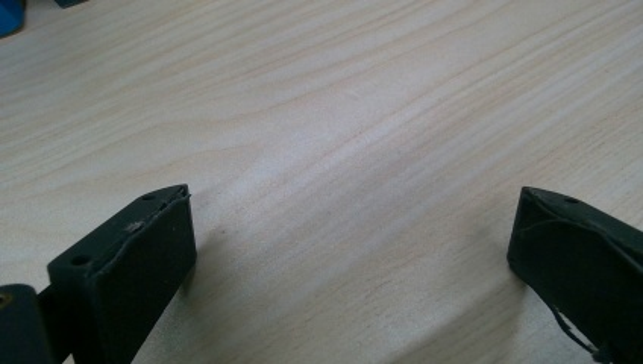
Q1. What's the range from the camera to pixel column 354, row 123 in cm?
A1. 11.6 centimetres

Q2. in the picture how much farther away pixel column 56, row 232 is than pixel column 152, row 231
[cm]
A2. 3.2 centimetres

Q3. Along the viewing direction, how far away is pixel column 153, row 131 in cm?
A3. 11.6 centimetres

Q4. Find the depth of pixel column 299, row 50. [cm]
A4. 13.2 centimetres

Q5. Depth of pixel column 31, row 220 from the viewer in cm?
A5. 10.2 centimetres

Q6. How far do you reckon pixel column 31, row 220 is from pixel column 299, row 50 in cm?
A6. 10.9 centimetres

Q7. Let me know the depth of pixel column 470, row 284. [cm]
A7. 9.1 centimetres

Q8. Now find how far pixel column 354, row 123 is from pixel column 56, row 232. [cm]
A8. 10.1 centimetres

